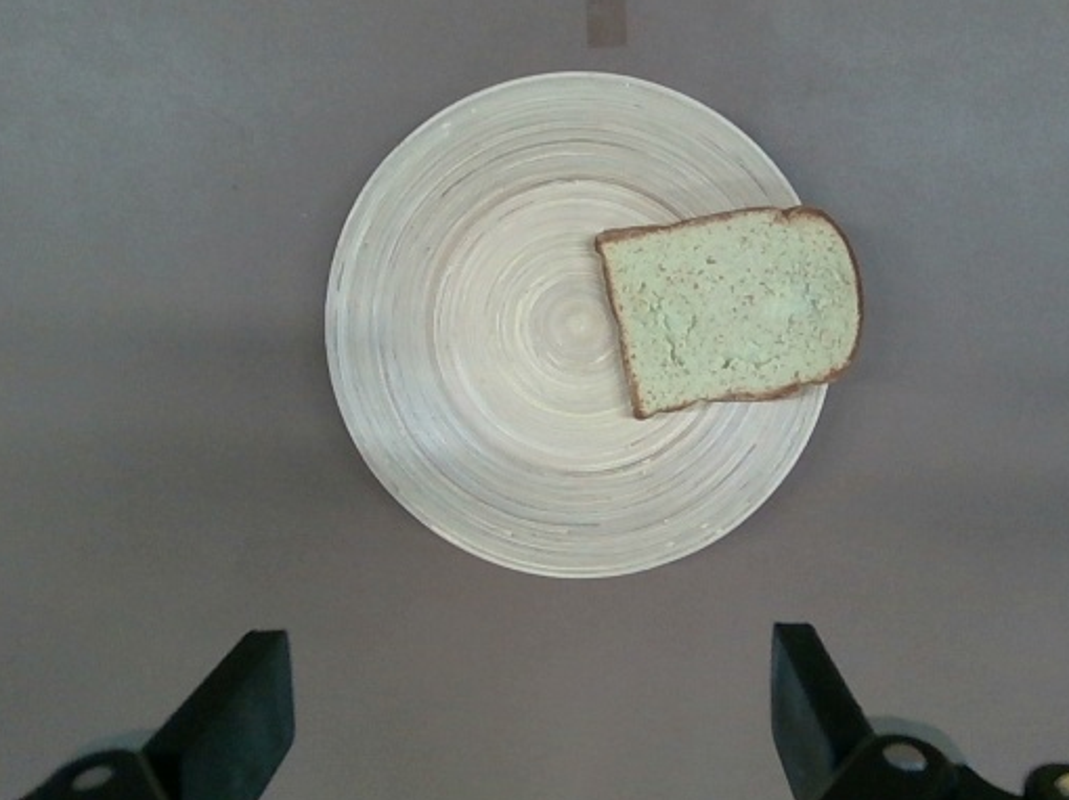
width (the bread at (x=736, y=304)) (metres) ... 0.140
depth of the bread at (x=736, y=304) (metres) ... 0.465
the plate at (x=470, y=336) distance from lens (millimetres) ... 509
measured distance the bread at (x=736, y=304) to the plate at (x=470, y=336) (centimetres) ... 16.5
